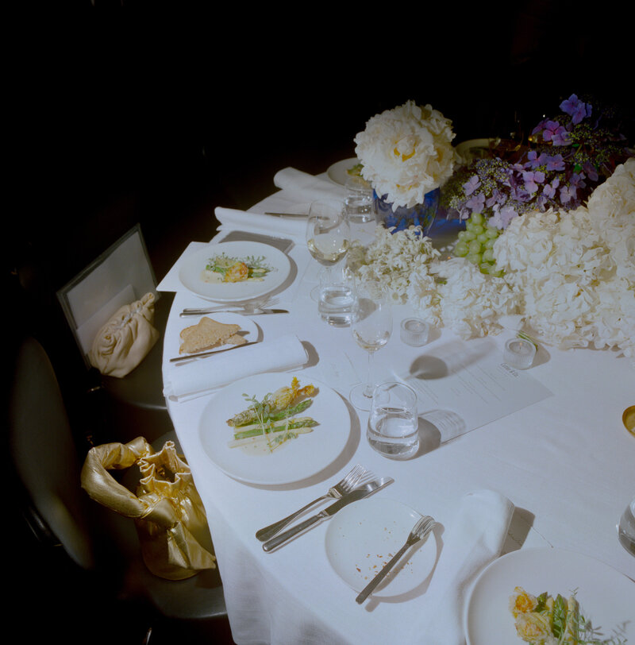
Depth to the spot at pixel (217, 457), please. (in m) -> 1.287 metres.
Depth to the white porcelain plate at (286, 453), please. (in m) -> 1.299 metres.
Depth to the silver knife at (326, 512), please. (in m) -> 1.214 metres.
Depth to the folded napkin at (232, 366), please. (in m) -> 1.459 metres.
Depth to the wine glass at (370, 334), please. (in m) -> 1.407 metres.
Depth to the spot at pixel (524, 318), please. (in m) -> 1.562 metres.
